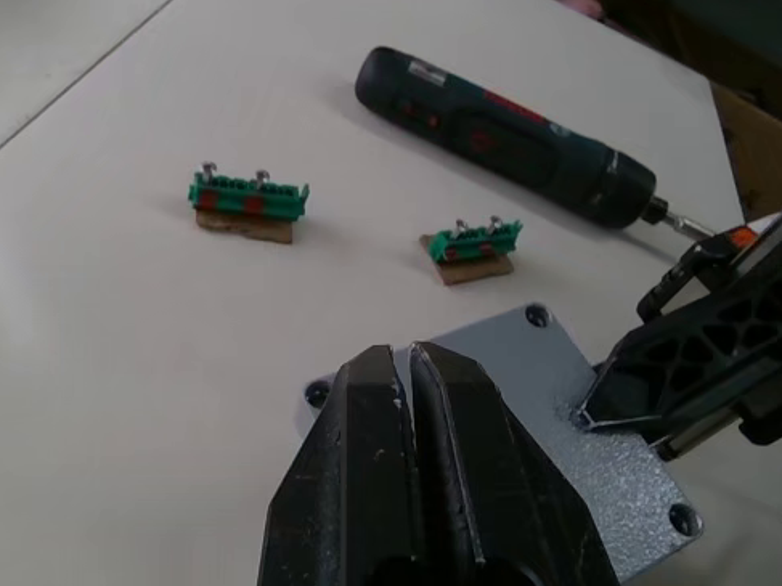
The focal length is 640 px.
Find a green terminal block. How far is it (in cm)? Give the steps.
Pixel: (256, 196)
Edge pixels: (191, 184), (306, 201)
Size in pixels = √((306 - 191)² + (201 - 184)²) = 116 px
Real size ≈ 4.8 cm
Distance = focal length × real size / size in pixels = 640 × 4.8 / 116 = 26.5 cm
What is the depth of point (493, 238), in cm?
29.5
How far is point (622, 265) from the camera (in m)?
0.346
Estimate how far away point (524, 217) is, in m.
0.344
